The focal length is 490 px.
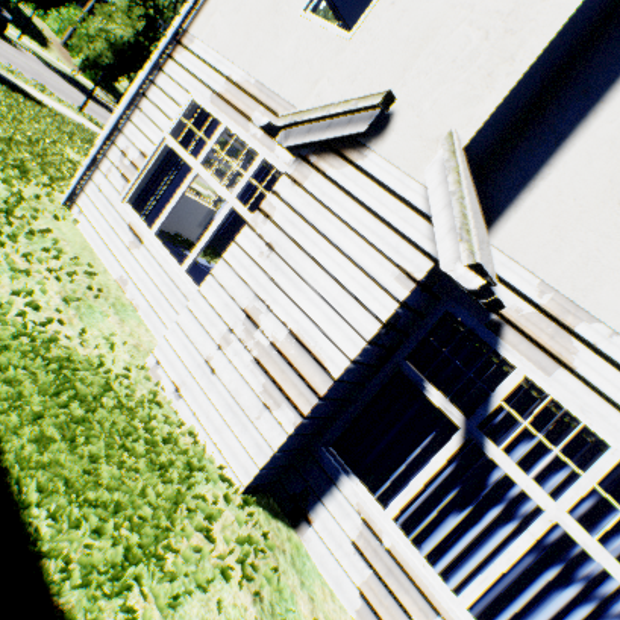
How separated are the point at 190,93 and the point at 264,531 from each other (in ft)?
19.9

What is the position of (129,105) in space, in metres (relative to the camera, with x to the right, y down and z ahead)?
(-2.84, -3.24, 7.80)

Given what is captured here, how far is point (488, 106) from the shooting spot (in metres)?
4.18

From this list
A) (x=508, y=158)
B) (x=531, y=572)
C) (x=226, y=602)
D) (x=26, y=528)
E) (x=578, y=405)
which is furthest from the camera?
(x=508, y=158)

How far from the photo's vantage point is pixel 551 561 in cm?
415

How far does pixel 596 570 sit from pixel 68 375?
15.8 ft

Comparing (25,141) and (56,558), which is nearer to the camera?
(56,558)

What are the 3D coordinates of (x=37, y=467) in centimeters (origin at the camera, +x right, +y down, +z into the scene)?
(-189, 110, 343)

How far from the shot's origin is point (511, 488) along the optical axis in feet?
14.3

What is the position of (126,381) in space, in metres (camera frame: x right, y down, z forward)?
(-1.94, 0.76, 5.21)

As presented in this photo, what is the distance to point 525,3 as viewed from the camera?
4195mm

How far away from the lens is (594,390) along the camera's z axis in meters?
3.89

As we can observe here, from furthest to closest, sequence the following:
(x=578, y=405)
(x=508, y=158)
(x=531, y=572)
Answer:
(x=508, y=158) > (x=531, y=572) > (x=578, y=405)

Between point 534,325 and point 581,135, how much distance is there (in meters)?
1.78

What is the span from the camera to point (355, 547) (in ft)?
15.3

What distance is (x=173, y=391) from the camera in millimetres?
5436

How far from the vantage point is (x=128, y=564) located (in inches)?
127

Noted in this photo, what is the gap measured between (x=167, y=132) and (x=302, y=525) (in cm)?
576

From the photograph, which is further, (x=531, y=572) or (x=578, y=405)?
(x=531, y=572)

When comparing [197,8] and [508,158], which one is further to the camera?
[197,8]

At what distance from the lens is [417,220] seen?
170 inches

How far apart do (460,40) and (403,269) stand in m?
2.20

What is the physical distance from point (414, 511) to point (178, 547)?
7.52ft
